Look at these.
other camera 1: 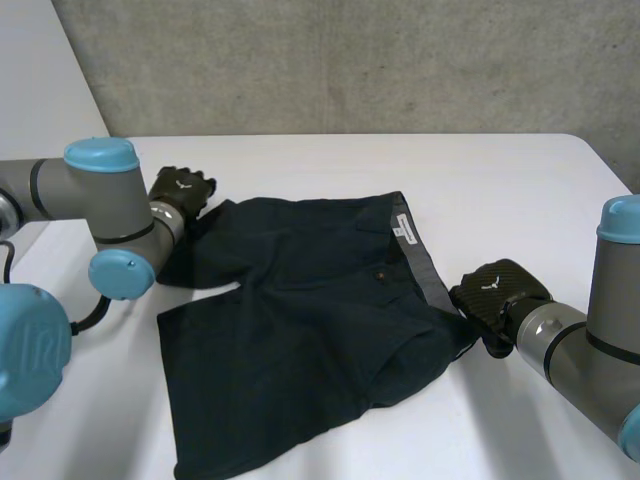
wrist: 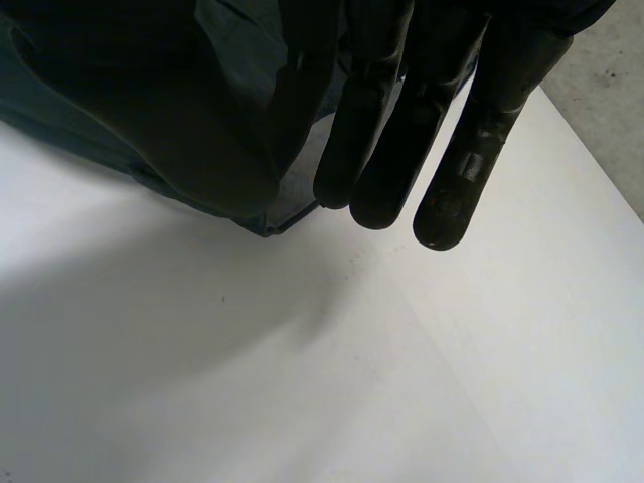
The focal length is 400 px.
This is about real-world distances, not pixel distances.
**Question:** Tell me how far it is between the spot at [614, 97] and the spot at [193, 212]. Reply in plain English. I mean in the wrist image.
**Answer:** About 648 mm, straight-line.

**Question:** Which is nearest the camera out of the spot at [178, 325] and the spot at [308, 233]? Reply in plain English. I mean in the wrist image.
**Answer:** The spot at [178, 325] is nearer the lens.

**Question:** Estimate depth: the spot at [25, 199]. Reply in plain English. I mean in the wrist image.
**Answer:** I'd say 150 mm.

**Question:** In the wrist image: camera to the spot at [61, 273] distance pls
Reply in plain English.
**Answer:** 145 mm from the camera.

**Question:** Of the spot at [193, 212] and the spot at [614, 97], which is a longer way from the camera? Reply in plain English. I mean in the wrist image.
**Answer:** Looks like the spot at [614, 97].

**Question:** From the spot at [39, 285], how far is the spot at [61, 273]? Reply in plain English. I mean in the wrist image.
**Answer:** approx 8 mm

